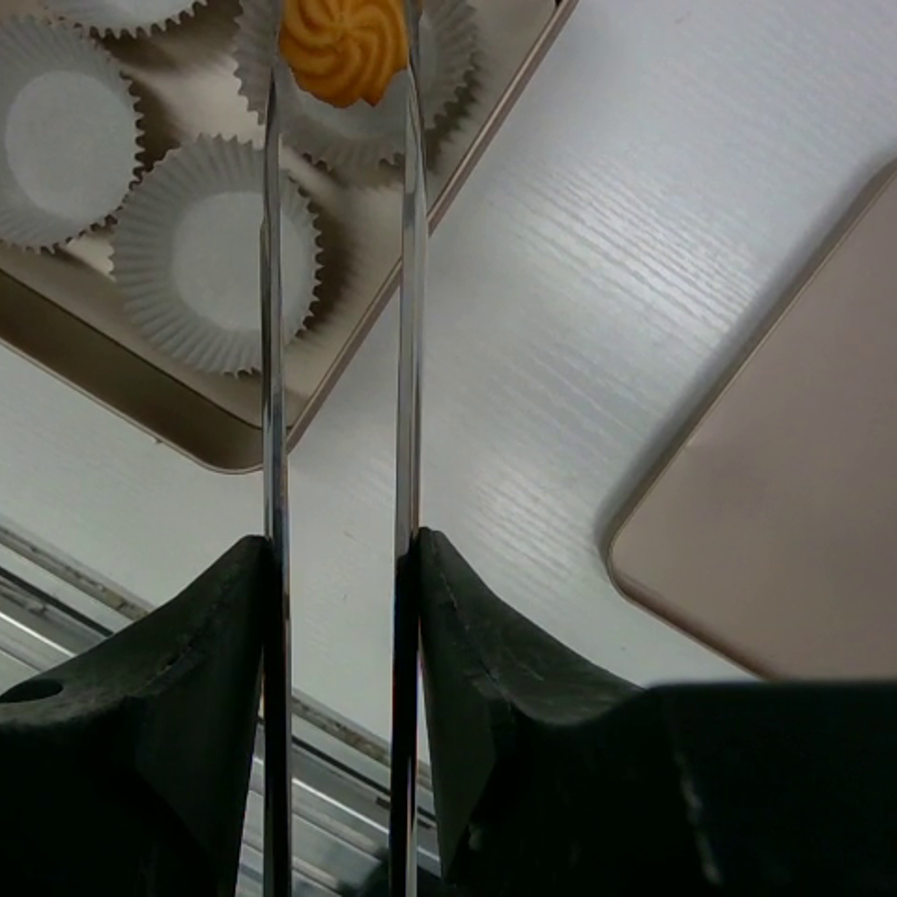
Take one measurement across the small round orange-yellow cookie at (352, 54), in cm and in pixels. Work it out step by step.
Physical size: about 3.4 cm
Edge pixels: (281, 54), (406, 54)
Size in the image = 406 - 281 = 125 px
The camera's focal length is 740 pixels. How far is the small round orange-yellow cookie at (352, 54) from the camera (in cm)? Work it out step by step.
Depth = focal length * physical size / size in the image = 740 * 3.4 / 125 = 20.1 cm
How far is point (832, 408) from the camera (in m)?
0.260
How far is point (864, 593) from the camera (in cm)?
28.0
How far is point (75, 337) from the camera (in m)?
0.255
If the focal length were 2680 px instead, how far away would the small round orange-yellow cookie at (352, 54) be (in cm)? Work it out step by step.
Depth = focal length * physical size / size in the image = 2680 * 3.4 / 125 = 72.9 cm
